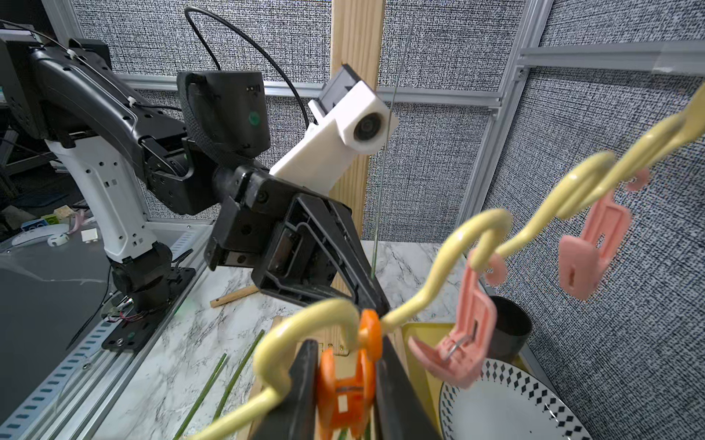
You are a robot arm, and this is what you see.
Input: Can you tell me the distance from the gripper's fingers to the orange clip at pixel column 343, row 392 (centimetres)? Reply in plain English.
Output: The Euclidean distance from the gripper fingertips to the orange clip at pixel column 343, row 392 is 2.1 cm.
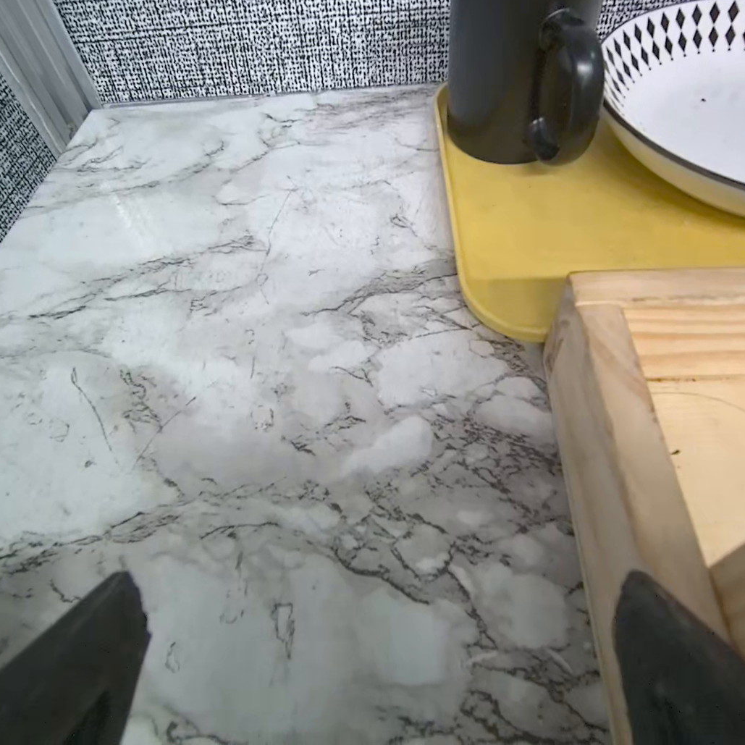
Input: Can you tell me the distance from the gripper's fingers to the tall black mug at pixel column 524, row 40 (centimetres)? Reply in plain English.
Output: The Euclidean distance from the gripper fingertips to the tall black mug at pixel column 524, row 40 is 24.2 cm.
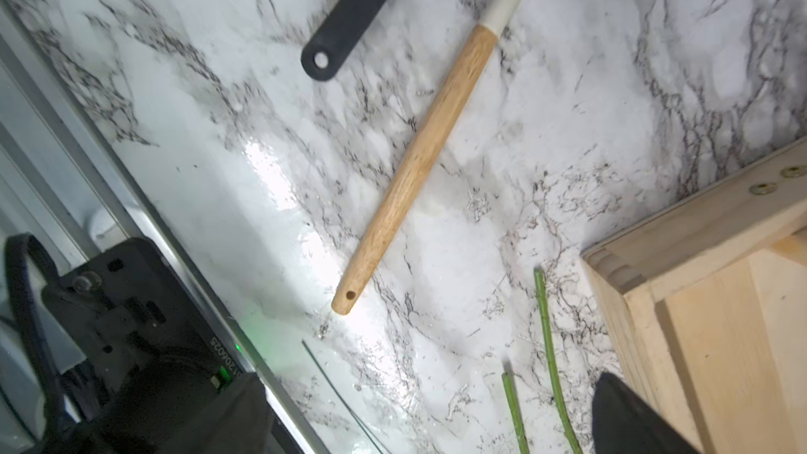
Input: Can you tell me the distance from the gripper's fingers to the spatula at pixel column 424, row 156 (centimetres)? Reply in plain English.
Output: The Euclidean distance from the gripper fingertips to the spatula at pixel column 424, row 156 is 12.6 cm.
